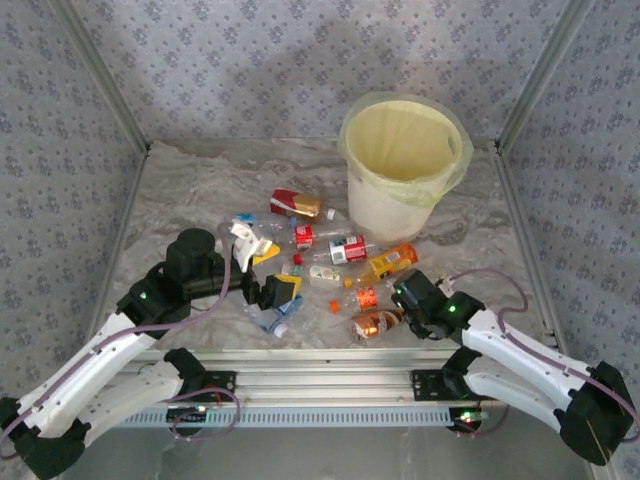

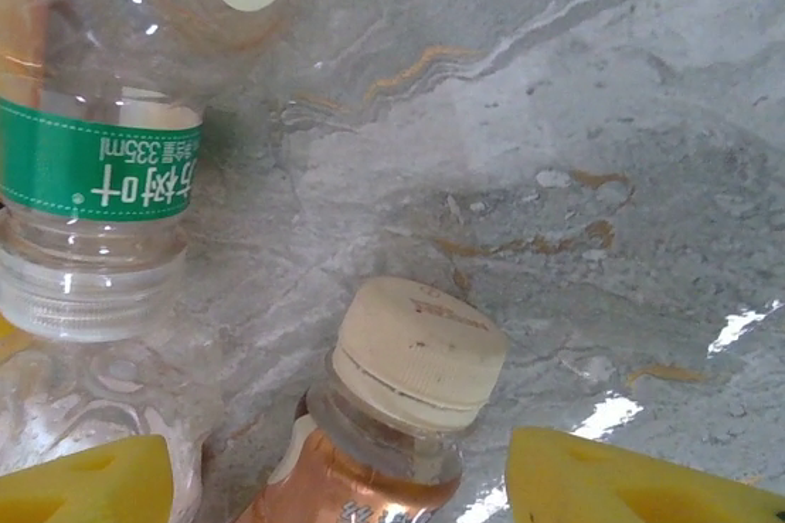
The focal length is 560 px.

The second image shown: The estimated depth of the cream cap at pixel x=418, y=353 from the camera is 4 inches.
